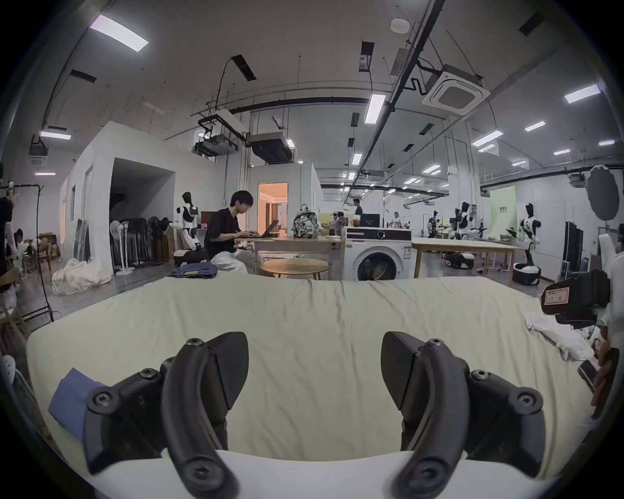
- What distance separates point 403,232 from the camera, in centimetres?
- around 145.4 cm
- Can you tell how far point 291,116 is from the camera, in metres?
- around 5.993 m
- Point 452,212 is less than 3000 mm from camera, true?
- no
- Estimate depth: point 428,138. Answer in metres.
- around 6.453 m
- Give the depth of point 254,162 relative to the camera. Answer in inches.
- around 252.9 in
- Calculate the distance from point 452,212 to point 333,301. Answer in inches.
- around 278.3 in
